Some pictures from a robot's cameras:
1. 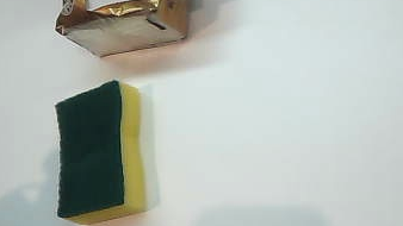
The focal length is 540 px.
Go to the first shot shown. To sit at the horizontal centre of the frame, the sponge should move right.
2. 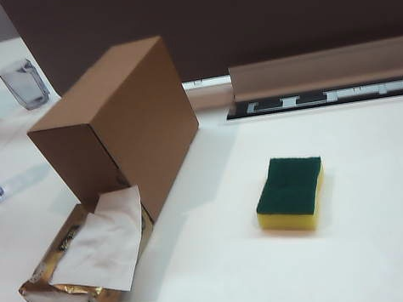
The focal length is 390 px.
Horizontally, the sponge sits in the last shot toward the right.
